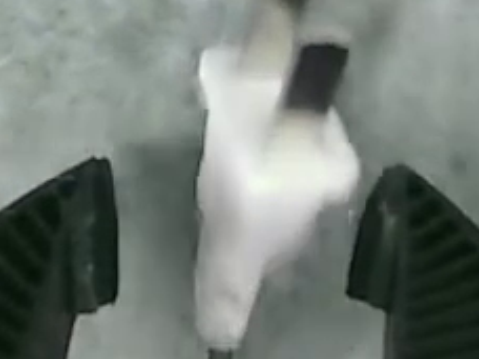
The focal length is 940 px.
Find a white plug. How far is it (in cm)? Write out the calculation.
Location: (280, 162)
Edges: (202, 158), (358, 161)
Size in pixels = √((358 - 202)² + (161 - 158)²) = 156 px
Actual size ≈ 2.0 cm
Depth = focal length · actual size / size in pixels = 940 · 2.0 / 156 = 12.1 cm
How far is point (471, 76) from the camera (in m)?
0.122
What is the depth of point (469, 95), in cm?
12.3
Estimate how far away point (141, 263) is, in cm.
13.3
